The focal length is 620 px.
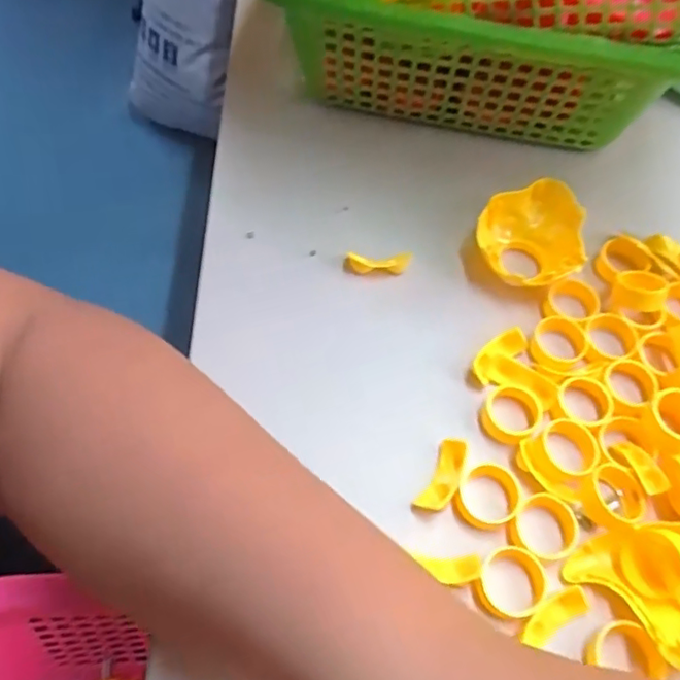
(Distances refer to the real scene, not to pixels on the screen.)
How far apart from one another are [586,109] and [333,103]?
147mm

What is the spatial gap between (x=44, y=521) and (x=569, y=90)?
0.313 m

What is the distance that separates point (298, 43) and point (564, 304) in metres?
0.201

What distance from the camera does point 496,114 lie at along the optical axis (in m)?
0.353

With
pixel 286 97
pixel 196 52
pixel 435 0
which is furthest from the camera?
pixel 196 52

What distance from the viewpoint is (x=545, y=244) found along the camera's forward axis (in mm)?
329

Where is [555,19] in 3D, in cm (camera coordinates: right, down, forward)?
(10.2, -15.1, 28.6)

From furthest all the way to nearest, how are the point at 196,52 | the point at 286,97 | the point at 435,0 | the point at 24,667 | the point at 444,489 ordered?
the point at 196,52, the point at 286,97, the point at 24,667, the point at 435,0, the point at 444,489

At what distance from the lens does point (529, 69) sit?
0.315 m

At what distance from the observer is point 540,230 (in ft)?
1.078

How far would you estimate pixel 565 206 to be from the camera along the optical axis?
0.322 metres

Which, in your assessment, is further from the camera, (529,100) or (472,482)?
(529,100)

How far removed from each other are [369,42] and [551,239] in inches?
5.54

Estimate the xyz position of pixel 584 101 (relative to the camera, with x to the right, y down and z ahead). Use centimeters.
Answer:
(13.4, -13.1, 33.3)

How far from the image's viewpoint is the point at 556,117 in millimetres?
348

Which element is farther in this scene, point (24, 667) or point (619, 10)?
point (24, 667)

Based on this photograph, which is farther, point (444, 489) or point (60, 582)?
point (60, 582)

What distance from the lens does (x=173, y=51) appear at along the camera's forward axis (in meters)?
1.157

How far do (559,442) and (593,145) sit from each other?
0.625ft

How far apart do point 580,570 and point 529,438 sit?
0.056 metres

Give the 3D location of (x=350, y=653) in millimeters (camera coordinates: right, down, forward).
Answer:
(3, 72, 146)

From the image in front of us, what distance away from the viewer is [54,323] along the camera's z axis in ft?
0.774

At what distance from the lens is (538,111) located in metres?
0.342
